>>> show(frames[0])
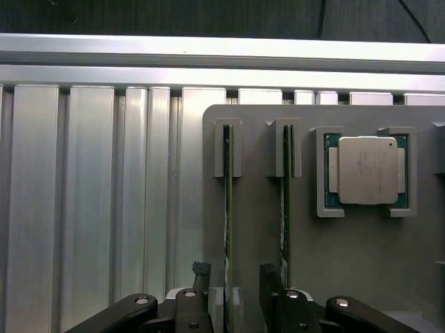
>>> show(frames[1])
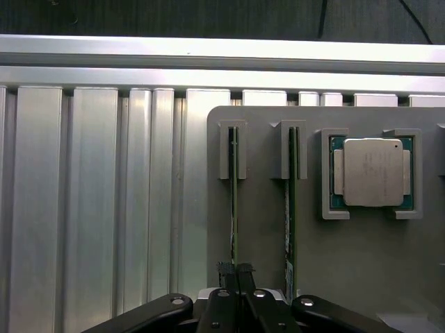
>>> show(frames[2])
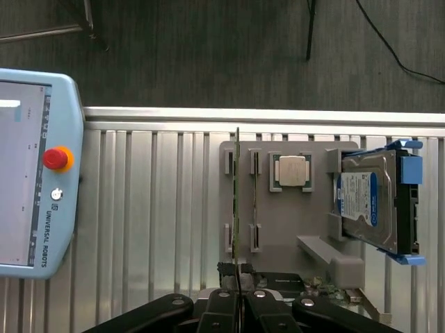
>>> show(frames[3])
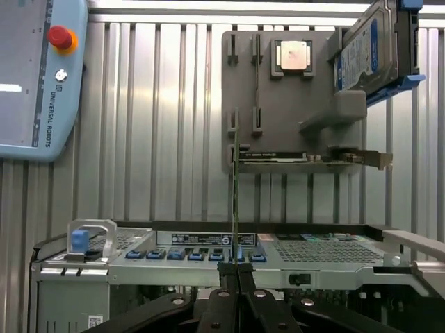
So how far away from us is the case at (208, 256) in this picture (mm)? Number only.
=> 282
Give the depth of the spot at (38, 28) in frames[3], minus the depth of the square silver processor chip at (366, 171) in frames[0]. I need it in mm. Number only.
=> 222
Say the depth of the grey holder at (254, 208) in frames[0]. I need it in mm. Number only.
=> 183
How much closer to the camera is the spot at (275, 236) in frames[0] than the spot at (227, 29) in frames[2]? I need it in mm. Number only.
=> 1097
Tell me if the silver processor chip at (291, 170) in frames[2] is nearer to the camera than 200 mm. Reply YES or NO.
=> NO
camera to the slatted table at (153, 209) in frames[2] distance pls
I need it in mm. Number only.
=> 416
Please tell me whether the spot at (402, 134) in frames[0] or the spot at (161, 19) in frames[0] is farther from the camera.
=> spot at (161, 19) in frames[0]
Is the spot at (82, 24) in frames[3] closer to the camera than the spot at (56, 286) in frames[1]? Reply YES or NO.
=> NO
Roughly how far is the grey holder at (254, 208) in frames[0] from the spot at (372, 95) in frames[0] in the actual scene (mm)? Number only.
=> 117
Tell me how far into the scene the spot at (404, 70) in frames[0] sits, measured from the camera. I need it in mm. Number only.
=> 200
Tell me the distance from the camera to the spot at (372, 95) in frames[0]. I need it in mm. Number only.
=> 194
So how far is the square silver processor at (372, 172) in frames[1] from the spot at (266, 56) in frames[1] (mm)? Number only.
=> 107
